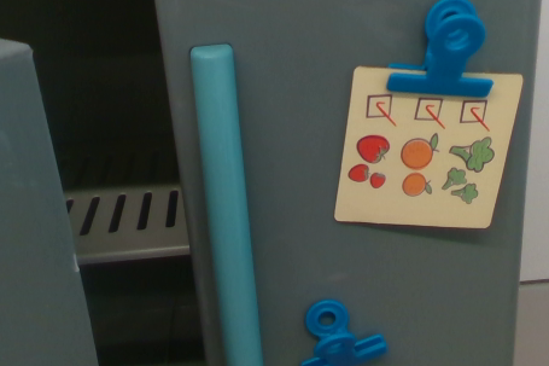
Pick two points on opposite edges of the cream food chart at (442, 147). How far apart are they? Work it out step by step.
Physical size ≈ 7.7 cm
Edges: (344, 143), (506, 151)
Size in the image = √((506 − 344)² + (151 − 143)²) = 162 px
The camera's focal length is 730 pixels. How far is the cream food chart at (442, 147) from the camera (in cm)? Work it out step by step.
Depth = focal length × physical size / size in the image = 730 × 7.7 / 162 = 34.7 cm
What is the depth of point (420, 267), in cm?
38.5
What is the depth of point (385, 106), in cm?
34.6
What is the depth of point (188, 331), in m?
0.640
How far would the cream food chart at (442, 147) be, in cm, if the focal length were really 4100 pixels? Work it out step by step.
Depth = focal length × physical size / size in the image = 4100 × 7.7 / 162 = 194.9 cm
